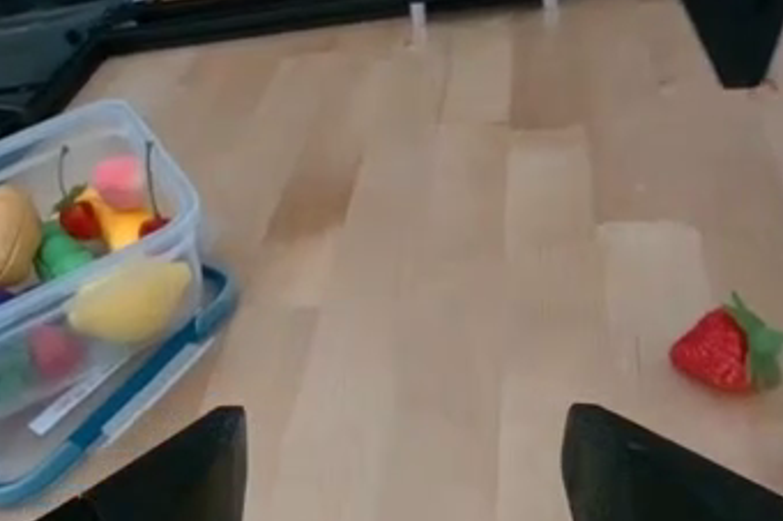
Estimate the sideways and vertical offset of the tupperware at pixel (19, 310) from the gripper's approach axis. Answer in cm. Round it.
Go 14 cm left and 5 cm down.
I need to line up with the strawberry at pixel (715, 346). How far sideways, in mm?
Maybe 142 mm right.
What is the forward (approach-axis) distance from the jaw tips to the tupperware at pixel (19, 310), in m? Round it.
Roughly 0.20 m.
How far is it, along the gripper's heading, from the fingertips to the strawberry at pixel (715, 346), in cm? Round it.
The strawberry at pixel (715, 346) is 17 cm ahead.
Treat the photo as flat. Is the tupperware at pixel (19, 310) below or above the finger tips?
In the photo, the tupperware at pixel (19, 310) is above the finger tips.
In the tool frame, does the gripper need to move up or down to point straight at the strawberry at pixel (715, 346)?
It's down in the gripper's frame.
